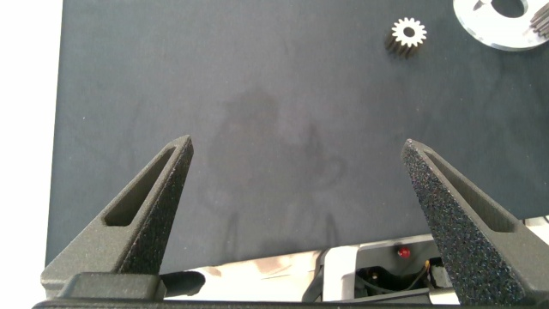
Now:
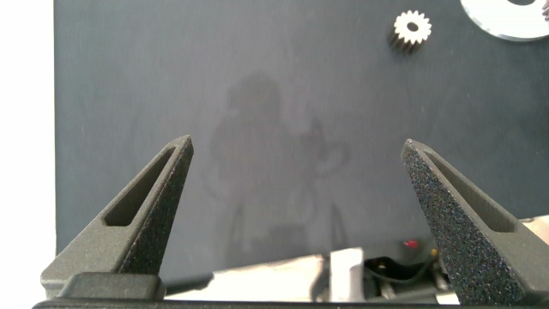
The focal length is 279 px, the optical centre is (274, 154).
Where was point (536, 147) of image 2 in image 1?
[527, 150]
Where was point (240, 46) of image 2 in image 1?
[242, 45]
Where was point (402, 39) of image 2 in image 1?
[399, 43]
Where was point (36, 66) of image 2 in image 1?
[40, 57]
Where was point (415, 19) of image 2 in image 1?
[411, 25]
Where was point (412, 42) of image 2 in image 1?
[408, 45]
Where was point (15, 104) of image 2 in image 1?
[16, 93]
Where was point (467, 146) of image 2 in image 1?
[460, 147]
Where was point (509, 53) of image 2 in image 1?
[501, 61]
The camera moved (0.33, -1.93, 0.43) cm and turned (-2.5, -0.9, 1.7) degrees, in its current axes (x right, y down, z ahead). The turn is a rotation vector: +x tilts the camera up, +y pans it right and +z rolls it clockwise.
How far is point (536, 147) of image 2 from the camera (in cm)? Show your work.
In image 1: (527, 150)
Lens distortion: small
With the camera's turn undone = (527, 150) rotated by (2.5, 0.9, -1.7) degrees = (535, 130)
Disparity in y = 130 - 147 = -17 px
Pixels from centre = 130 - 154 = -24 px
Depth = (focal length * move down - pixels from centre * move ahead) / disparity = (279 * (-1.93) - (-24) * 0.43) / (-17) = (-538.47 - (-10.32)) / (-17) = -528.15 / (-17) = 31.1 cm
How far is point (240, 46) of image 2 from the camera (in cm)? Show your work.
In image 1: (242, 45)
Lens distortion: small
With the camera's turn undone = (242, 45) rotated by (2.5, 0.9, -1.7) degrees = (242, 32)
Disparity in y = 32 - 46 = -14 px
Pixels from centre = 32 - 154 = -122 px
Depth = (focal length * move down - pixels from centre * move ahead) / disparity = (279 * (-1.93) - (-122) * 0.43) / (-14) = (-538.47 - (-52.46)) / (-14) = -486.01 / (-14) = 34.7 cm
